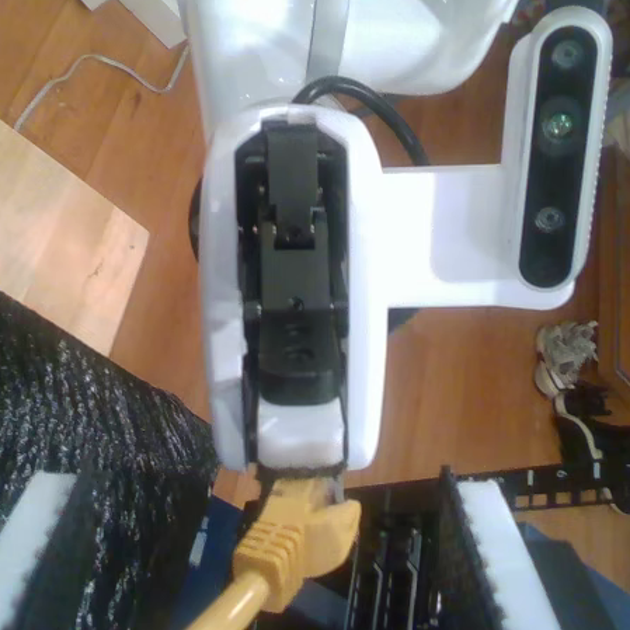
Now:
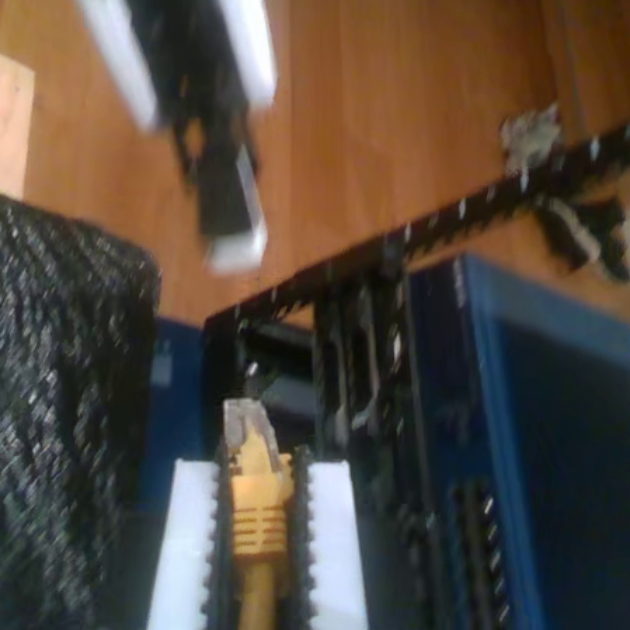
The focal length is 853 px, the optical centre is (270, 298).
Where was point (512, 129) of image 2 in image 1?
[549, 336]
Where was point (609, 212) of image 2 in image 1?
[627, 439]
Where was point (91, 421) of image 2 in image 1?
[124, 599]
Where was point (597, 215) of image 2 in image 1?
[612, 436]
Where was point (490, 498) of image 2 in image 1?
out of view
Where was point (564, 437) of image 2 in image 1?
out of view
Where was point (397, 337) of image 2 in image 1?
[439, 596]
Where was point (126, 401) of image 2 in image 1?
[163, 583]
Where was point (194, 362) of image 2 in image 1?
[227, 546]
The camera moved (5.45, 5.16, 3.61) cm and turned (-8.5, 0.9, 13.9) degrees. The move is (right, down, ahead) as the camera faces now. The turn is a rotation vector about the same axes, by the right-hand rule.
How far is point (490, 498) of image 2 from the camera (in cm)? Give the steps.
In image 1: out of view, so can't triangulate
Estimated depth ≈ 47.7 cm
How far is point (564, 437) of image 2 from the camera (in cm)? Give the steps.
In image 1: out of view, so can't triangulate
Estimated depth ≈ 53.8 cm
